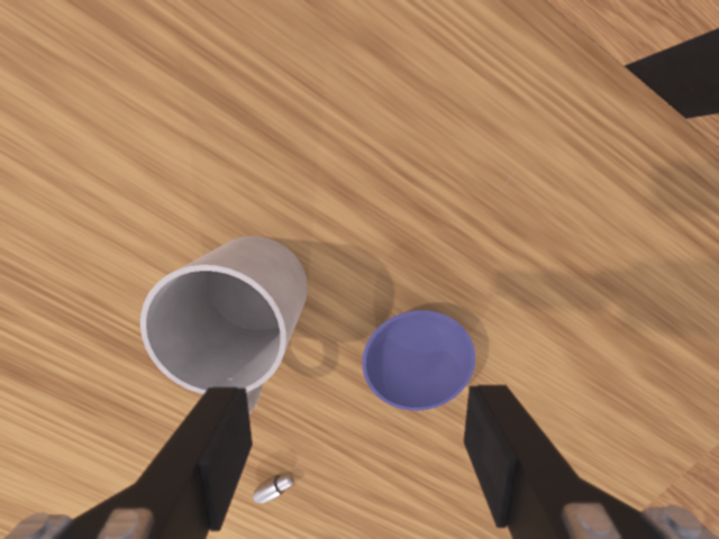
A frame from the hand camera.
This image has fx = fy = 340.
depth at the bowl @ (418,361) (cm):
28.4
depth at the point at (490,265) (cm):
26.5
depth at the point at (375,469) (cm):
32.0
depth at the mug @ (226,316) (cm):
27.2
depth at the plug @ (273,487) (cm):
30.7
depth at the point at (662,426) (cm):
30.8
